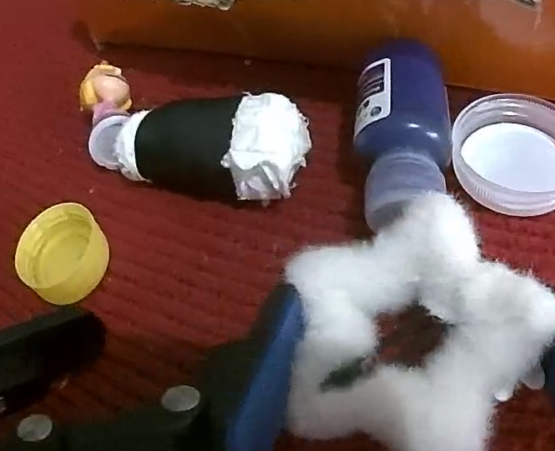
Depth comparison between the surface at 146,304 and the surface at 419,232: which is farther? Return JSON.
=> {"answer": "surface at 146,304"}
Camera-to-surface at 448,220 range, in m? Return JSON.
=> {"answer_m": 0.112}
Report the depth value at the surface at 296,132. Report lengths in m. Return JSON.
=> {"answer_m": 0.145}
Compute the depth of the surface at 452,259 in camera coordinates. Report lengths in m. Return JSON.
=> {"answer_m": 0.108}
